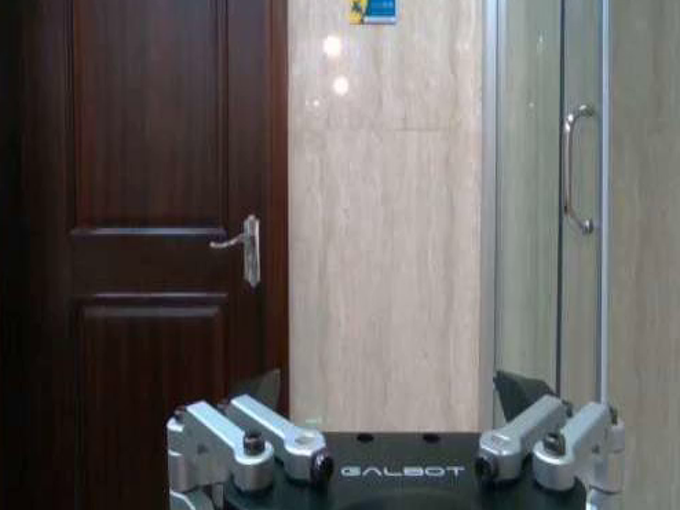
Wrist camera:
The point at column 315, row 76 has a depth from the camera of 1159 mm.
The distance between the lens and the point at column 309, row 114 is 1163 mm.
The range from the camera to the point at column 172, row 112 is 1263 mm.
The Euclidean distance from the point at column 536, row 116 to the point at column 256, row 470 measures 1061 mm.
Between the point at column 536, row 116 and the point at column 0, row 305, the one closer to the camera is the point at column 536, row 116.
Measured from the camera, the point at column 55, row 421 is 1314 mm away.
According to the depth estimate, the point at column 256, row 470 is 124 mm from the camera.
